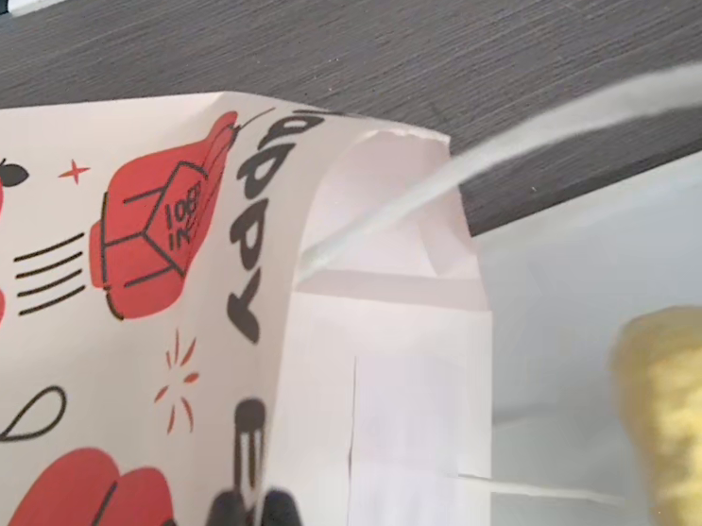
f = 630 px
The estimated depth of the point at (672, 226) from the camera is 341 mm.
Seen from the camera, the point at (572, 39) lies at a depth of 396 mm.
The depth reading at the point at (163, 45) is 379 mm.
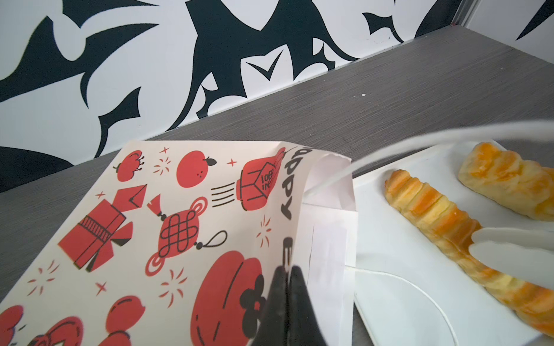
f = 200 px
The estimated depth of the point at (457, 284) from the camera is 218 mm.
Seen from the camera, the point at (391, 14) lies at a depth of 460 mm.
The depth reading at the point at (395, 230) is 258 mm.
